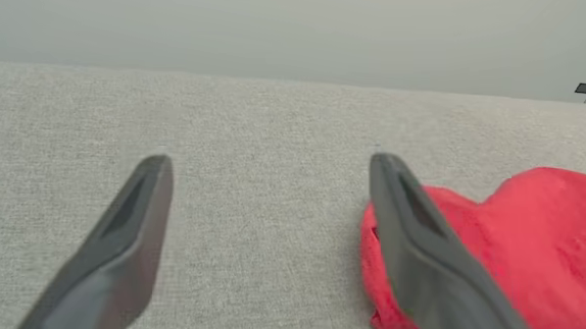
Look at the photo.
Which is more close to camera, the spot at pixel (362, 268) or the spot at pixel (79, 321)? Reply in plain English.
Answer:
Pretty sure it's the spot at pixel (79, 321).
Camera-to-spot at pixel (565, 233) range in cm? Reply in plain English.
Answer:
Depth: 28.1cm.
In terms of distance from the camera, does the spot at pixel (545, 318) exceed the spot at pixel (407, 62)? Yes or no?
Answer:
No
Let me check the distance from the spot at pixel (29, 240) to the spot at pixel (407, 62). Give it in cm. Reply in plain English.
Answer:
About 63.9cm.
